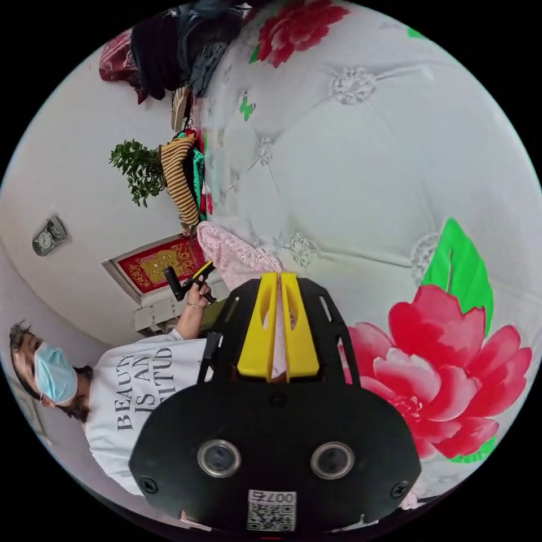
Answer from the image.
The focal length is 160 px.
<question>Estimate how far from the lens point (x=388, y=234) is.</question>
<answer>about 0.078 m</answer>
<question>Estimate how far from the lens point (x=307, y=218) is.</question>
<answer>about 0.137 m</answer>
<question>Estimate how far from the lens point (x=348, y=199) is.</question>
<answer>about 0.094 m</answer>
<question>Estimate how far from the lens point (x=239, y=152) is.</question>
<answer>about 0.205 m</answer>
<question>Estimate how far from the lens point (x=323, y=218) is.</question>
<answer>about 0.121 m</answer>
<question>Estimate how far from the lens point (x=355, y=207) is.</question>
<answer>about 0.092 m</answer>
